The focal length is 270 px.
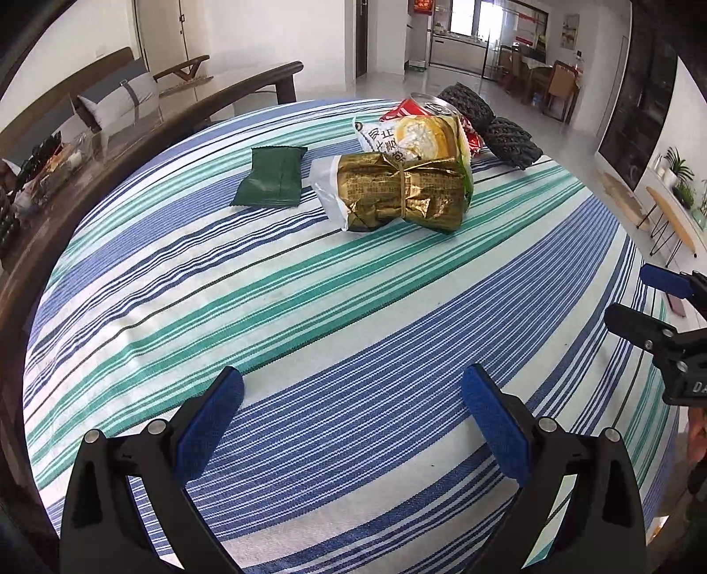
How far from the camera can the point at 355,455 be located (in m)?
0.10

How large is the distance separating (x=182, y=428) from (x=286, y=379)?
55 millimetres

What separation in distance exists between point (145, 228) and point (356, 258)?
19.0cm

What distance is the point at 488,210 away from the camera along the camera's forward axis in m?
0.19

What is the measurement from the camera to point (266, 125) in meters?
0.30

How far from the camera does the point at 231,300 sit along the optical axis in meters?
0.14

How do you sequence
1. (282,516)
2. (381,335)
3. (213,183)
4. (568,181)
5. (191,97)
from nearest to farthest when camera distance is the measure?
(282,516)
(381,335)
(213,183)
(568,181)
(191,97)

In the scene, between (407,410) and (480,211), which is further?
(480,211)

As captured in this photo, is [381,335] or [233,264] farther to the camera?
[233,264]

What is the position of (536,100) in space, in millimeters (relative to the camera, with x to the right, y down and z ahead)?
(2599, -2783, 2387)

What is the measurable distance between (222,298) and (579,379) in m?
0.21

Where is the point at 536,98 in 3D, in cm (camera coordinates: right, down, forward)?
(259.3, -280.1, 236.6)

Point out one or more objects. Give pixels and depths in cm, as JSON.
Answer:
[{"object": "gold wrapper", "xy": [398, 192], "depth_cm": 14.3}, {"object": "striped cloth", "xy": [309, 309], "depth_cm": 13.6}, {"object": "snack bag", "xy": [420, 135], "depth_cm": 15.2}, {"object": "green packet", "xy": [271, 178], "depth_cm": 19.3}]

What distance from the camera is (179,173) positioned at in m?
0.23

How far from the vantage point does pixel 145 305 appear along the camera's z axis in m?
0.14

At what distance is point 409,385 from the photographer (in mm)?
113

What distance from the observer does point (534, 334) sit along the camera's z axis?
4.97 inches

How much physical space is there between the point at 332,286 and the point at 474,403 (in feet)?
0.30
